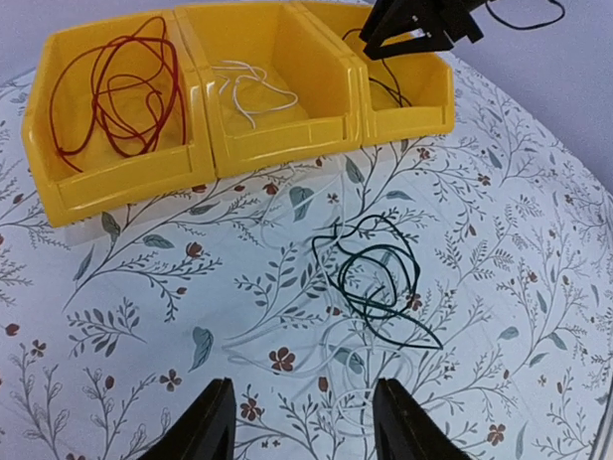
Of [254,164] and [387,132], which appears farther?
[387,132]

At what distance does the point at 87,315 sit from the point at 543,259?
0.398m

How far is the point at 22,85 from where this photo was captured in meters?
0.269

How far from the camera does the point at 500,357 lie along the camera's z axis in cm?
22.4

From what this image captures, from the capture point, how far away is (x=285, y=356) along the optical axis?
0.650 feet

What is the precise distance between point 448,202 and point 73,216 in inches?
12.05

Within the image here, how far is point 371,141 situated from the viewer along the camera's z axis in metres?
0.271

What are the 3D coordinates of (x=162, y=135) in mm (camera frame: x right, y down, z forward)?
(-122, -80, 262)

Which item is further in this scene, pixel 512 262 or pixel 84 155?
pixel 512 262

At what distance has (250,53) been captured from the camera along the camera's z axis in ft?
1.073

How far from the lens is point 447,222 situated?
28.3 centimetres

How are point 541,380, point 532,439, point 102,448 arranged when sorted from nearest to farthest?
point 102,448 → point 532,439 → point 541,380

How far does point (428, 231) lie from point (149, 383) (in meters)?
0.237

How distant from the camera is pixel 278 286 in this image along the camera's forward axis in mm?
221

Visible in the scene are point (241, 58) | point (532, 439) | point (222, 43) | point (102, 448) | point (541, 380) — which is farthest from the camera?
point (241, 58)

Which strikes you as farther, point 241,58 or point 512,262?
point 241,58

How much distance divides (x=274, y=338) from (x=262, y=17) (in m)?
0.297

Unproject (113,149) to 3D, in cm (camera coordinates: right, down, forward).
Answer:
(-16.1, -6.6, 24.6)

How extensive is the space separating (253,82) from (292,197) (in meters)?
0.147

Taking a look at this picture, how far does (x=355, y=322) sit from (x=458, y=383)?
9.0 cm

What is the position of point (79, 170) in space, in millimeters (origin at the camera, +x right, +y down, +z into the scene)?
(-178, -46, 222)

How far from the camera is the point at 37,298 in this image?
6.90 inches

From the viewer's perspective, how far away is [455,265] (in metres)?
0.260
